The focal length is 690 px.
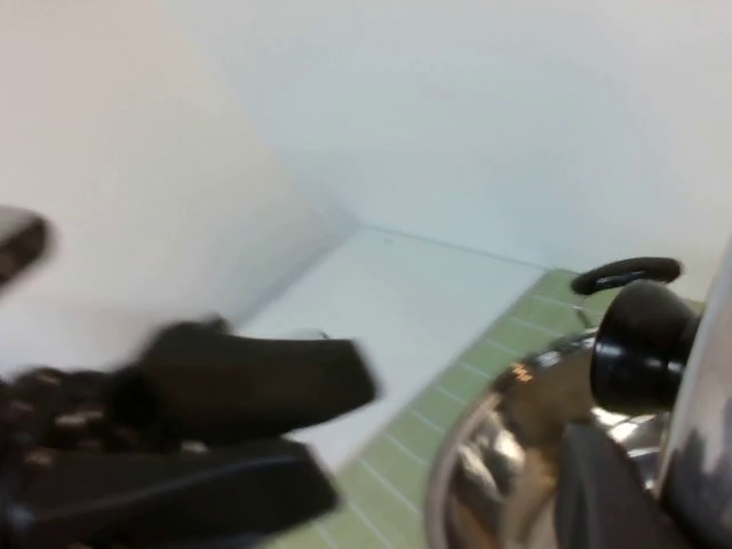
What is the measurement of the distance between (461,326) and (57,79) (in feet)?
2.424

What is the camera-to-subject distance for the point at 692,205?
0.580m

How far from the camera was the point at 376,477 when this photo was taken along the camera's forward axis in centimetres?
75.7

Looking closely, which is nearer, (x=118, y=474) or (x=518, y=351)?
(x=118, y=474)

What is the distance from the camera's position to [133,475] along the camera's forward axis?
0.169m

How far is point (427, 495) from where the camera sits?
1.649 feet

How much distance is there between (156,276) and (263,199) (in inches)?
9.61

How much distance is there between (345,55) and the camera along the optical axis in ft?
2.739

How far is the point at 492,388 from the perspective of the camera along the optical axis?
554 mm

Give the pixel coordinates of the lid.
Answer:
(710, 389)

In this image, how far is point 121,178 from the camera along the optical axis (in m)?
1.177

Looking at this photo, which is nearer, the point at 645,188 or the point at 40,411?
the point at 40,411

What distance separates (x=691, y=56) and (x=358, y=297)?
0.733m

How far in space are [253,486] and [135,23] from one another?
113.2 cm

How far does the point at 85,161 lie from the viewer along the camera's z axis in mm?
1142

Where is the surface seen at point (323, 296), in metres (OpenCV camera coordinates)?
(-0.072, 0.012, 1.227)

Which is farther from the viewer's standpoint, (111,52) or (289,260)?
(289,260)

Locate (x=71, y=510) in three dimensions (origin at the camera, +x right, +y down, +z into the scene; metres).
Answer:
(-0.070, 0.053, 0.169)
